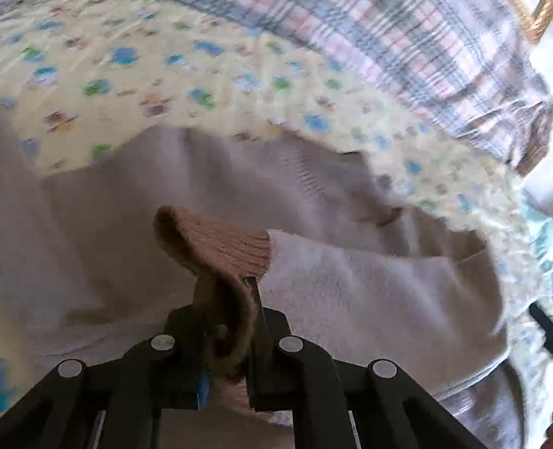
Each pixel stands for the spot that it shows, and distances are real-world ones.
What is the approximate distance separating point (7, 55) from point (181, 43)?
0.687 feet

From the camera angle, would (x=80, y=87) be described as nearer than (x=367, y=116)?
Yes

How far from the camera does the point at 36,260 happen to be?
128 millimetres

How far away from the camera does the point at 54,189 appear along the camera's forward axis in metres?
0.166

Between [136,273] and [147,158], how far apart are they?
78 mm

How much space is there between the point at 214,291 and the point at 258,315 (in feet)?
0.059

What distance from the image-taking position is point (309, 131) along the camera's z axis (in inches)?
13.86

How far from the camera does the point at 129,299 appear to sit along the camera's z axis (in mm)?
157

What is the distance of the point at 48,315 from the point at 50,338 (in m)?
0.016

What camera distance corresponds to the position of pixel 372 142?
41.2 centimetres

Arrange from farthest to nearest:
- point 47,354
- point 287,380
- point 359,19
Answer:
point 359,19
point 47,354
point 287,380

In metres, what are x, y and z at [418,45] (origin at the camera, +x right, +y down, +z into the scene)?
(0.268, -0.306, 0.436)

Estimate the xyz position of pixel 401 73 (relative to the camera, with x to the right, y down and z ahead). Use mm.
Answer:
(240, -267, 482)

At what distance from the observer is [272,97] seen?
34.0 cm

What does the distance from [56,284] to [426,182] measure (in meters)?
0.493

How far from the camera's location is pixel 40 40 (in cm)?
21.7

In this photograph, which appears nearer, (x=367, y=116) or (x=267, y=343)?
(x=267, y=343)

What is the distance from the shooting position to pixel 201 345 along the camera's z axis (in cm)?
8.3

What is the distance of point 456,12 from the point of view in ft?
1.208

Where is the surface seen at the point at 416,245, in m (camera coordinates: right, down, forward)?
(0.165, 0.026, 0.333)

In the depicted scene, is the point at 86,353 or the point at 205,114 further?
the point at 205,114

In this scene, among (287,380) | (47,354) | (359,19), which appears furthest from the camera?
(359,19)

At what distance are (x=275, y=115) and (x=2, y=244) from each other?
0.293 metres
